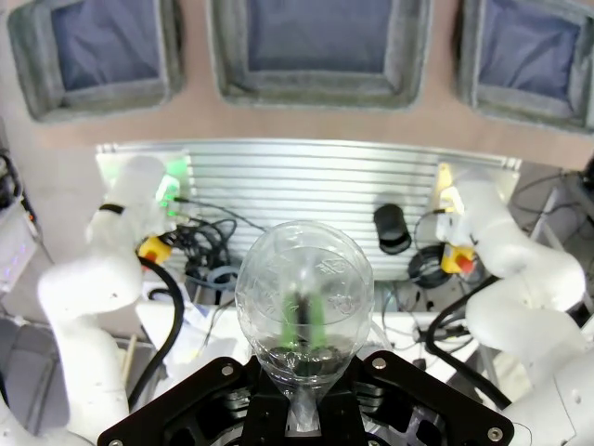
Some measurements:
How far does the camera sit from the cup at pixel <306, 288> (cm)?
10.5 centimetres
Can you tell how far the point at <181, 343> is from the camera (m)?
1.014 metres
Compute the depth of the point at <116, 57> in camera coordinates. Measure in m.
0.453 metres
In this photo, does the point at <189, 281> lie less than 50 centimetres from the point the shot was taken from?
no
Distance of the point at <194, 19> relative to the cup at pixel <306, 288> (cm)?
49.1 centimetres
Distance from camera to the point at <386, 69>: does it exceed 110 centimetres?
no
